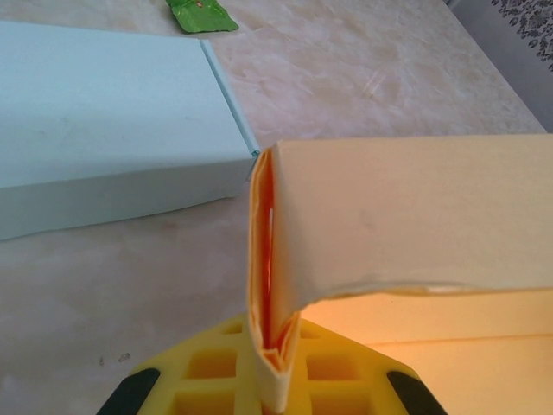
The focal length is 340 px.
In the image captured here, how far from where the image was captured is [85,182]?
0.503 ft

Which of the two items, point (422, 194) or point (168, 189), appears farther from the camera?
point (168, 189)

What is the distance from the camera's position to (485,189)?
62 millimetres

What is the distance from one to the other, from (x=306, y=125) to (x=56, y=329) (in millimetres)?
233

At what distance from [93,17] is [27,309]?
220 millimetres

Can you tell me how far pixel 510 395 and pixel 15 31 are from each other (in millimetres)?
282

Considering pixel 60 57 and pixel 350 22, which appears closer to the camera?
pixel 60 57

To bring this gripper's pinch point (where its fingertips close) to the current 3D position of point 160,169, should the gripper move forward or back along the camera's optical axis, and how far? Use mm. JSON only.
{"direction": "forward", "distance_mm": 75}

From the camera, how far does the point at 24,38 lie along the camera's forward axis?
172 mm

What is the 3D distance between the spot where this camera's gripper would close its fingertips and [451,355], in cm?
8.7

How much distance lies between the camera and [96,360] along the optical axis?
154 millimetres

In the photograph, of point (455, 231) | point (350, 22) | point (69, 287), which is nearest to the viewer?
point (455, 231)

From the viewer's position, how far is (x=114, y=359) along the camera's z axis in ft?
0.517

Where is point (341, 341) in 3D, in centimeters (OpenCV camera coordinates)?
(1.6, 2.9, 7.5)

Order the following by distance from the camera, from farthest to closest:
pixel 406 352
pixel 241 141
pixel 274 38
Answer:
pixel 274 38
pixel 241 141
pixel 406 352

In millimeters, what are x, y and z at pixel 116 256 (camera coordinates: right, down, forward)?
(-82, 24, 180)

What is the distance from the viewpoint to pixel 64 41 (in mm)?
182

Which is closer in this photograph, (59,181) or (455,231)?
(455,231)

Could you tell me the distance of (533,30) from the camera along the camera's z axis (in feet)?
2.015

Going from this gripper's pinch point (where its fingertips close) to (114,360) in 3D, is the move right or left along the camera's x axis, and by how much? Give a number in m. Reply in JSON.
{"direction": "left", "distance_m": 0.074}

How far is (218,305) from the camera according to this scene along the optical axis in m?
0.190

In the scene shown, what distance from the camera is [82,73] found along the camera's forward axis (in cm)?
17.7

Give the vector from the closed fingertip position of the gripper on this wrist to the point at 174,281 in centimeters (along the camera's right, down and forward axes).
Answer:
(-5.3, 0.5, 9.3)

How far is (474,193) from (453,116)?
43.5cm

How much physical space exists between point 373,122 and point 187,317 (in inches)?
10.54

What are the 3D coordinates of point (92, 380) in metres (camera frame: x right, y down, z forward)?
(-0.079, 0.076, 0.150)
